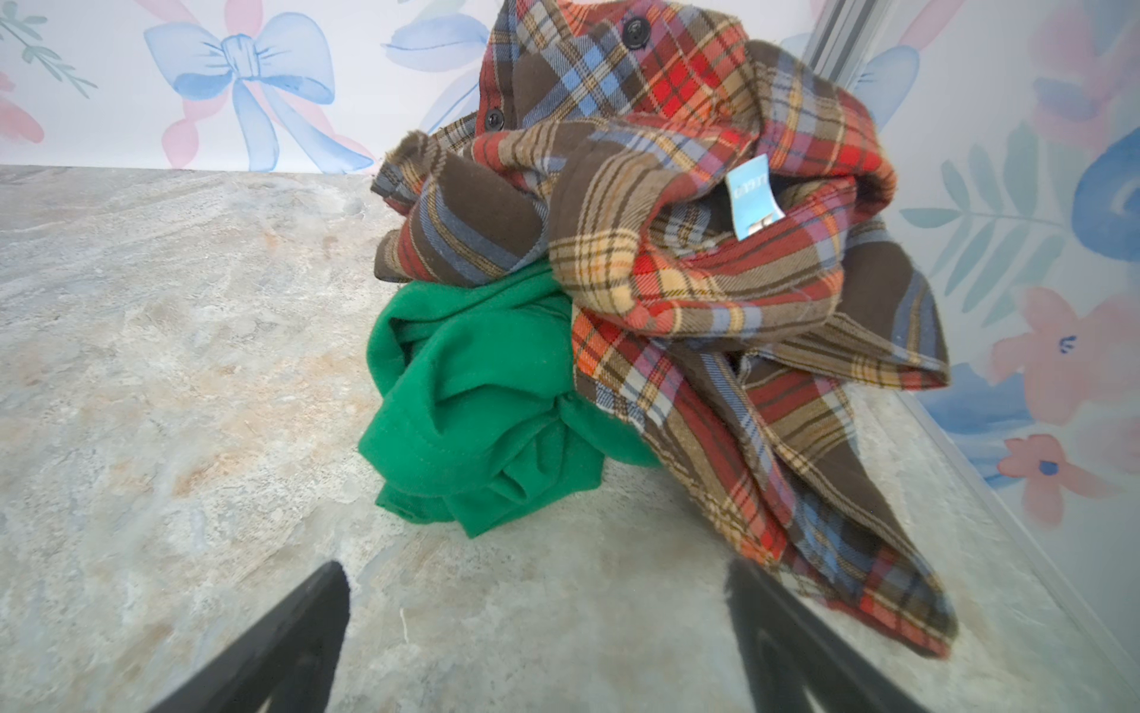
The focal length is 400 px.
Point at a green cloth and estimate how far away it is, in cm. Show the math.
Pixel: (484, 439)
Endpoints: (360, 442), (572, 358)
Size in pixels = √((572 − 360)² + (442 − 358)²) = 228 px
Real size ≈ 7.9 cm
Depth = focal length × real size ÷ size in pixels = 400 × 7.9 ÷ 228 = 13.9 cm
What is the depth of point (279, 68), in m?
0.342
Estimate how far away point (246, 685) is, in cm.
6.2
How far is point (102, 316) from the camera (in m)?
0.244
